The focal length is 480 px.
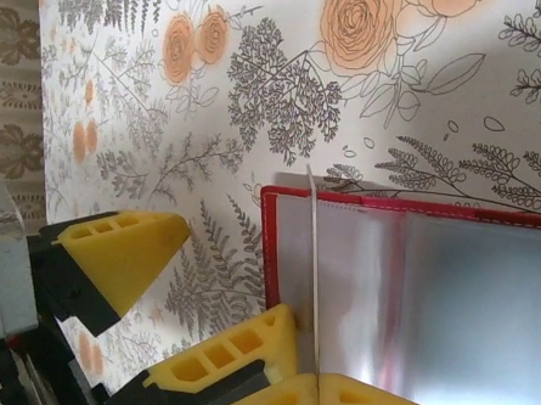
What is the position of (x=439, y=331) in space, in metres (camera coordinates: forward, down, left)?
(0.146, 0.041, -0.054)

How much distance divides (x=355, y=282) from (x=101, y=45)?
321 millimetres

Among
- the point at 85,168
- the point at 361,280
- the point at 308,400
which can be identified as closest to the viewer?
the point at 308,400

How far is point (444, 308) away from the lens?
0.144 meters

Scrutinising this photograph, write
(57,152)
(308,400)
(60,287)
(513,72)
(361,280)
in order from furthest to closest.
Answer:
(57,152)
(60,287)
(361,280)
(513,72)
(308,400)

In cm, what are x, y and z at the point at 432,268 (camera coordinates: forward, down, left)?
(14.8, 2.1, -5.2)

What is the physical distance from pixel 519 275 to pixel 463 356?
0.105 feet

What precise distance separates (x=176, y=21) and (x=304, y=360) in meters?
0.209

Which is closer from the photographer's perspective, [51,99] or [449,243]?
[449,243]

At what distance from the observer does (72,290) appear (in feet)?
0.783

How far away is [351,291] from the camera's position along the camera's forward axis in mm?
176

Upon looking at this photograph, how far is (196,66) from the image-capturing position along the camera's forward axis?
27.3 centimetres

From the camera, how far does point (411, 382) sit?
6.11 inches

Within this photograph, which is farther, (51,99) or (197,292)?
(51,99)

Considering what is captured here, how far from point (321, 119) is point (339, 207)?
37 mm

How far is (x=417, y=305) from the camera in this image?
0.153 meters

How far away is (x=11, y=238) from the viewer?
0.145 metres

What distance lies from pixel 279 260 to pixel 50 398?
0.325 ft

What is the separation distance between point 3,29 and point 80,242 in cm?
49.9

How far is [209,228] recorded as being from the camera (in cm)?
26.7

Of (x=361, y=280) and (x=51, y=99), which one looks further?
(x=51, y=99)

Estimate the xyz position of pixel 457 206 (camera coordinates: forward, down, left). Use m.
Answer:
(0.141, 0.001, -0.057)

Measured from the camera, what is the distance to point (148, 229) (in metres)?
0.252
